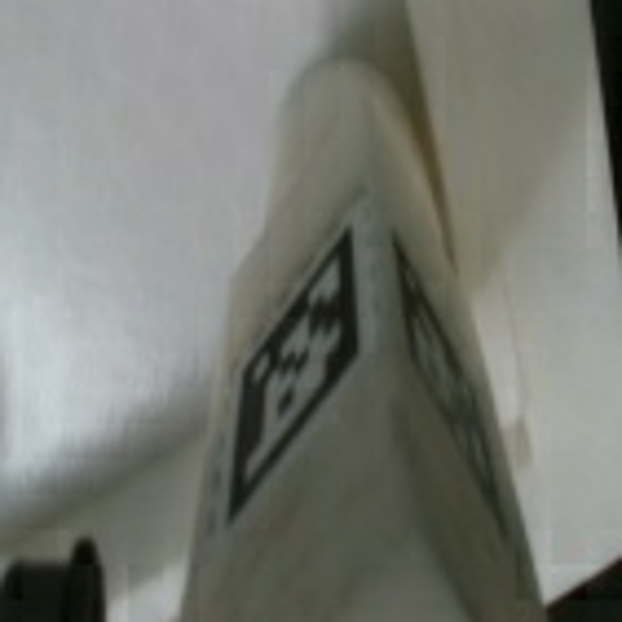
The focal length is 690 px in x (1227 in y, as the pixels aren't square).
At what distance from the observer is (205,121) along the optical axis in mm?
143

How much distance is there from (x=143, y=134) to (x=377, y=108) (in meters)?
0.05

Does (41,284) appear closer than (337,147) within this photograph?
No

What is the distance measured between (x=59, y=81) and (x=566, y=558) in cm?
11.6

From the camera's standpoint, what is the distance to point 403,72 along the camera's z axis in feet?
0.46

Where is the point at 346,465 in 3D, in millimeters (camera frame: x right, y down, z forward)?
(3, 8, 68)

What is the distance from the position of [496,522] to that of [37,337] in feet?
0.37

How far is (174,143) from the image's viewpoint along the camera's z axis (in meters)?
0.14

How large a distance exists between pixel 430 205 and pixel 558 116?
2.4 cm

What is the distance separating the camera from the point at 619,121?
0.14 m

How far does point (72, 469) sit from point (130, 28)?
6.1 cm

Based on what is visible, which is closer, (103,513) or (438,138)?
(438,138)

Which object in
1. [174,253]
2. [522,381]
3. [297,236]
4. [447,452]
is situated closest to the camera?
[447,452]

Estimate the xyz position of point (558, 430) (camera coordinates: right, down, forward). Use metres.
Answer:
(0.048, 0.013, 0.133)

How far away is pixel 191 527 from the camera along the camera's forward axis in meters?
0.15

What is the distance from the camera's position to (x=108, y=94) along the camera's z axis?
14.2 centimetres

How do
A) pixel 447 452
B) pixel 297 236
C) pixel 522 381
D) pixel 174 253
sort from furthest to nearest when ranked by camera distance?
pixel 174 253 > pixel 522 381 > pixel 297 236 > pixel 447 452

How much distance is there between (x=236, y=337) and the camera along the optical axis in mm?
109

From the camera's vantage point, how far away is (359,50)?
0.14m

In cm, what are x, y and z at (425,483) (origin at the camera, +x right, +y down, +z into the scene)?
(1.0, 0.9, 6.2)

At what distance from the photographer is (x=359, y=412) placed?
0.231ft

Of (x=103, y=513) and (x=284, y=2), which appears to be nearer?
(x=284, y=2)

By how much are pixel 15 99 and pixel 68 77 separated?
1.1 cm
